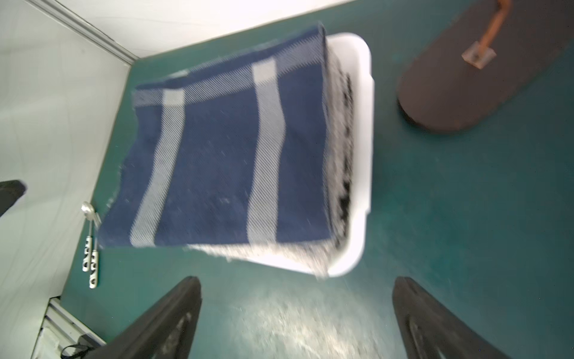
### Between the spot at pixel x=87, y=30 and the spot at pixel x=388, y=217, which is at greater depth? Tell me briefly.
The spot at pixel x=87, y=30 is farther.

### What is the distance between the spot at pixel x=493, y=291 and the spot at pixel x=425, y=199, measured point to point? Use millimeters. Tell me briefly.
Estimated: 114 millimetres.

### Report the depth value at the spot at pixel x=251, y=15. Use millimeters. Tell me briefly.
Roughly 486 millimetres.

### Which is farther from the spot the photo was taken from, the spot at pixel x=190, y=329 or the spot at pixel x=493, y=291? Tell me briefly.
The spot at pixel x=493, y=291 is more distant.

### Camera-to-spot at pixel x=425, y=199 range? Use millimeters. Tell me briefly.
Its depth is about 273 millimetres.

